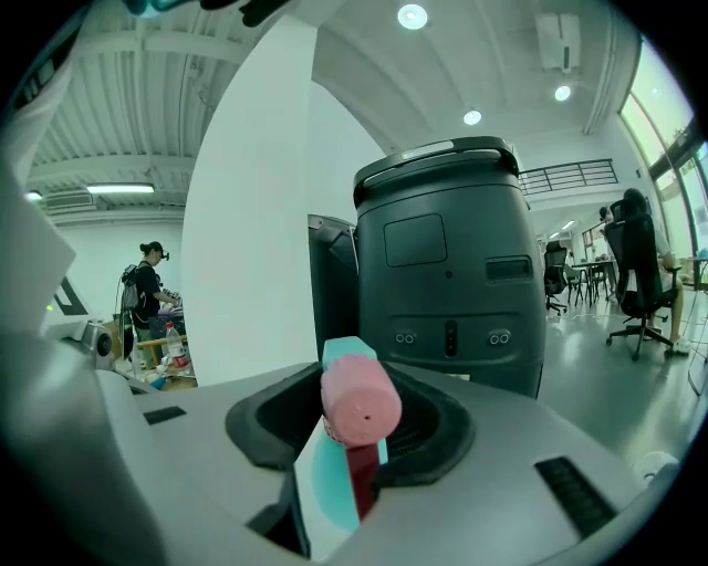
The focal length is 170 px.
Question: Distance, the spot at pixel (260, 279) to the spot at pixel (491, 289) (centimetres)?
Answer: About 48.1 centimetres

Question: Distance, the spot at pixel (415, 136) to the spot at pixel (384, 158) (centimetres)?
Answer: About 545.8 centimetres

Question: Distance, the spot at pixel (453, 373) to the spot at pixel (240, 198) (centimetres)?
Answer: About 59.1 centimetres

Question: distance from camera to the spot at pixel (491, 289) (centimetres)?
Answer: About 31.4 centimetres

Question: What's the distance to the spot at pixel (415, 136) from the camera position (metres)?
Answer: About 3.789 metres

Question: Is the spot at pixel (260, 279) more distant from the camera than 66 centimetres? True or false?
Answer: False

